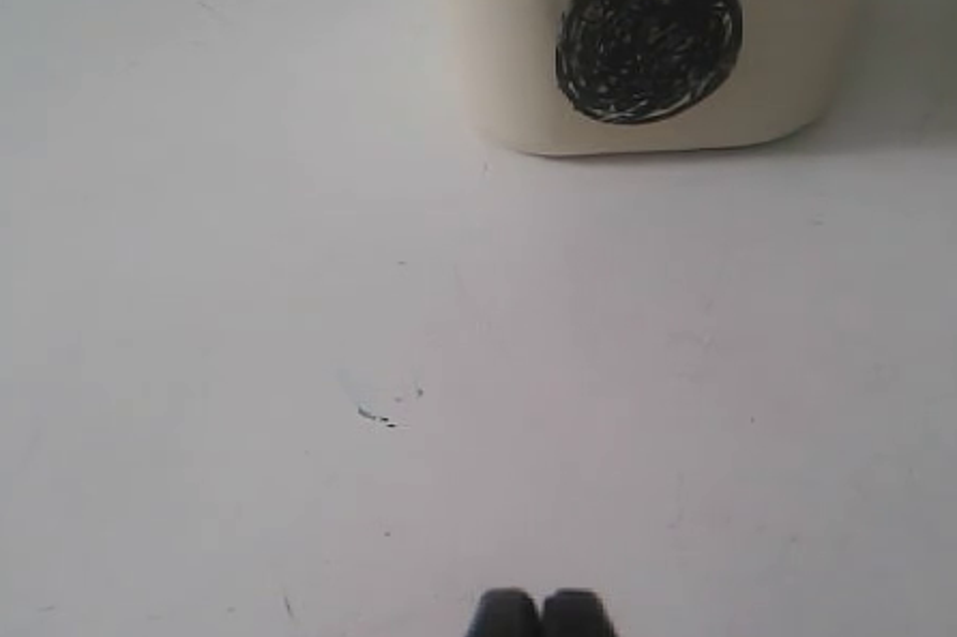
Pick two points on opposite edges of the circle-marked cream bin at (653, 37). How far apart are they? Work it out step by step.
Physical size: about 15.0 cm
Edge pixels: (451, 36), (846, 36)
Size in the image = 846 - 451 = 395 px
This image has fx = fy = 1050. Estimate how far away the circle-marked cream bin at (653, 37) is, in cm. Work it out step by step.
Distance from the camera = focal length * physical size / size in the image = 1050 * 15.0 / 395 = 39.9 cm
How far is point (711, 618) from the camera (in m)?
0.266
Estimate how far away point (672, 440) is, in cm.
31.2
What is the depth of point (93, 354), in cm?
35.1
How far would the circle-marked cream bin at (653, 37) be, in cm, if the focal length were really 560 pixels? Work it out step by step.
Distance from the camera = focal length * physical size / size in the image = 560 * 15.0 / 395 = 21.3 cm
